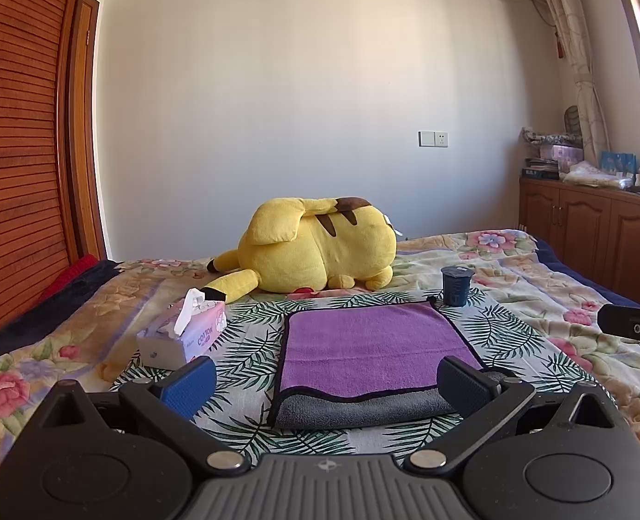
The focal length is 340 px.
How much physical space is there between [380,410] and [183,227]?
167.9 centimetres

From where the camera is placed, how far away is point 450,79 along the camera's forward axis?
1.62 metres

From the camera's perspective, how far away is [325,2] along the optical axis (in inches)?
58.23

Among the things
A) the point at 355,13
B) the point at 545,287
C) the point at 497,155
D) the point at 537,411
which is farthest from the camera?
the point at 497,155

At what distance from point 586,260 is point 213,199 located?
6.226ft

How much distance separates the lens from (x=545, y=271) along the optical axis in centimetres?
84.1

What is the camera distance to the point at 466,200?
1809mm

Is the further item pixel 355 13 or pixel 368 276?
pixel 355 13

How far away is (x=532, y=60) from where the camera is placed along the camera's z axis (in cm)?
157.3

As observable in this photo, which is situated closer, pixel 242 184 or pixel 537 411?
pixel 537 411

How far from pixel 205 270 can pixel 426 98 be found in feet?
4.76

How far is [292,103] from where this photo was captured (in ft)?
5.36

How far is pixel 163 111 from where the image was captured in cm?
158.8

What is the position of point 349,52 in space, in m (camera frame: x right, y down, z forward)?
(0.144, -1.096, 1.570)

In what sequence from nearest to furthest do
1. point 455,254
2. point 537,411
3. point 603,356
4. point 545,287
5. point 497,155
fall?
point 537,411 → point 603,356 → point 545,287 → point 455,254 → point 497,155

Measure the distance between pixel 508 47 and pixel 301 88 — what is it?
4.256 ft

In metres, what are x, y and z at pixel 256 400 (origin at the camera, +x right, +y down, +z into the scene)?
(-0.078, 0.168, 0.386)

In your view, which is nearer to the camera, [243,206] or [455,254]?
[455,254]

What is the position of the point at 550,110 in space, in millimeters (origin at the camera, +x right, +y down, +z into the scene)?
(1435, -971, 1659)

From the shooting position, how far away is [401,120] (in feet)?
5.53

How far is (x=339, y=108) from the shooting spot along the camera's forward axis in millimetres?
1654

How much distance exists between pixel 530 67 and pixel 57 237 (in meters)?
2.46

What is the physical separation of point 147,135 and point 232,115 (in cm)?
48.8
